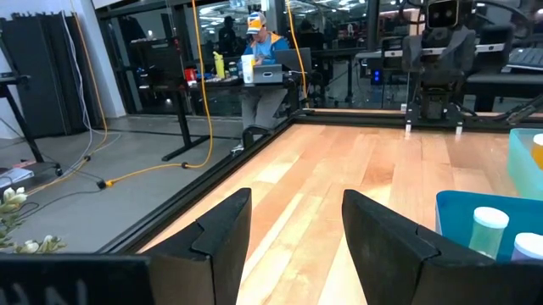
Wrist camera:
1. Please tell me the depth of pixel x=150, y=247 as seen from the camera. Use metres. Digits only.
0.346
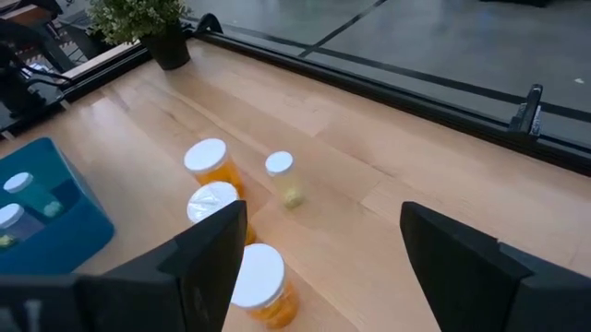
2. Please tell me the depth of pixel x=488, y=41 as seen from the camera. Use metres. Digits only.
2.065
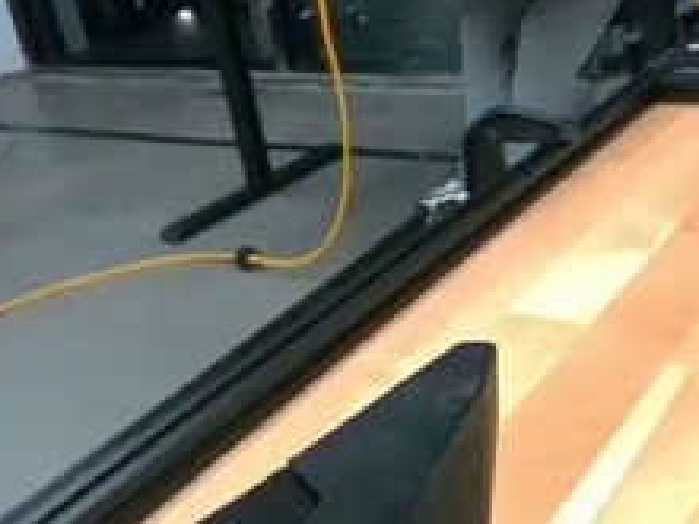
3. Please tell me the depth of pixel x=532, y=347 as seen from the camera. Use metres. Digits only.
0.468
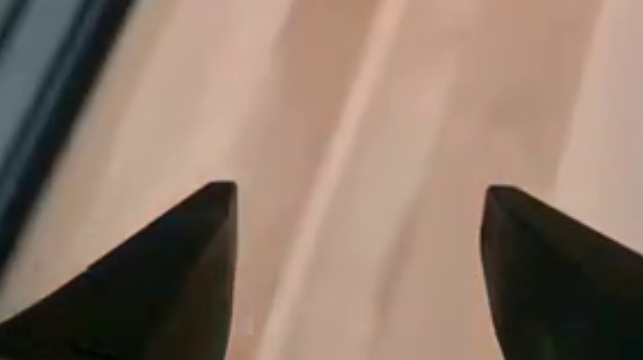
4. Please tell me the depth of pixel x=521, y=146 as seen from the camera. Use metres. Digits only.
0.281
